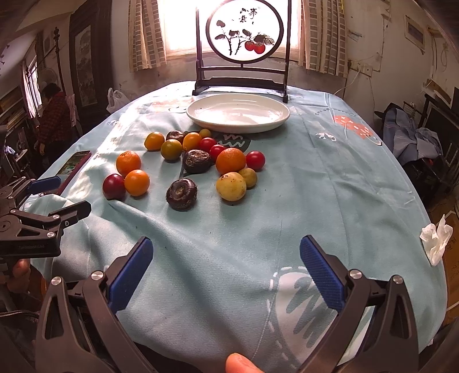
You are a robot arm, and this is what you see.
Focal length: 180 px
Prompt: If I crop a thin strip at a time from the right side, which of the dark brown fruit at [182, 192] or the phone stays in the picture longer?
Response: The phone.

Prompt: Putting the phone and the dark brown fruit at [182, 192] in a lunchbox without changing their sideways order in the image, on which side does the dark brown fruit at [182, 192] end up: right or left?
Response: Right.

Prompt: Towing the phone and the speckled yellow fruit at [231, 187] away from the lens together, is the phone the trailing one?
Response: No.

